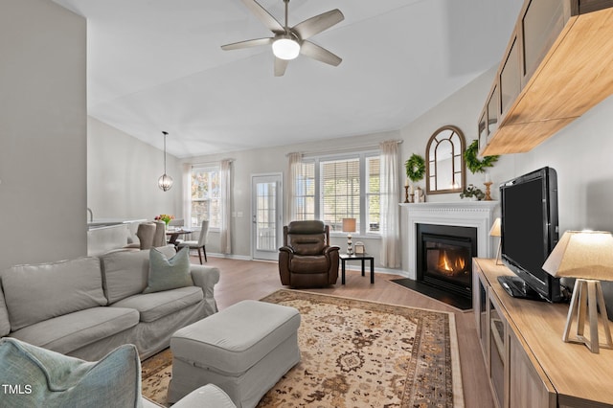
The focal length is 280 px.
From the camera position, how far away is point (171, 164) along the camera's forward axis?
752 cm

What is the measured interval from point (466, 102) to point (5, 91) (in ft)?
16.1

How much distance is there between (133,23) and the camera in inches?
114

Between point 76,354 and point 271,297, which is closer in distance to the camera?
point 76,354

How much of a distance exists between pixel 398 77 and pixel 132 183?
6054mm

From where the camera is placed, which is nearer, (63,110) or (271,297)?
(63,110)

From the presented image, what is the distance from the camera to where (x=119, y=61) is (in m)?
3.63

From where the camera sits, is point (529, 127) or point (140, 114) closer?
point (529, 127)

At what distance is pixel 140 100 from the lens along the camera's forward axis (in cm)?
492

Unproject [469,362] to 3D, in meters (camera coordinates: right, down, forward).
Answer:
(1.28, 1.25, 2.20)

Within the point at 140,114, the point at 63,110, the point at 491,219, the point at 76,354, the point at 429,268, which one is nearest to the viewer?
the point at 76,354

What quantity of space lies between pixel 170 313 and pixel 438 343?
2405mm

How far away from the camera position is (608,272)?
111 centimetres

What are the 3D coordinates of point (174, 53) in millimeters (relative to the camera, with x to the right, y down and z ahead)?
(-1621, -1857, 3453)

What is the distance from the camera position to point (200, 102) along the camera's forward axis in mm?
4797

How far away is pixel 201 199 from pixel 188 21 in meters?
5.13

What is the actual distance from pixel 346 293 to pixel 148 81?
13.9ft

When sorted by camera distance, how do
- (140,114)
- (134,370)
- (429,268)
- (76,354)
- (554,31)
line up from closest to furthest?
1. (134,370)
2. (554,31)
3. (76,354)
4. (429,268)
5. (140,114)

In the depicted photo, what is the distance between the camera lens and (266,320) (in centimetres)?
200

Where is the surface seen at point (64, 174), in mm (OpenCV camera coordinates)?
(-2373, -287, 2752)

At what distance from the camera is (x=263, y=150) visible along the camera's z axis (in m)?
6.55

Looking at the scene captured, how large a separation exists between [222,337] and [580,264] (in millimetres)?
1851

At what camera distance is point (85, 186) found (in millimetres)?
2953
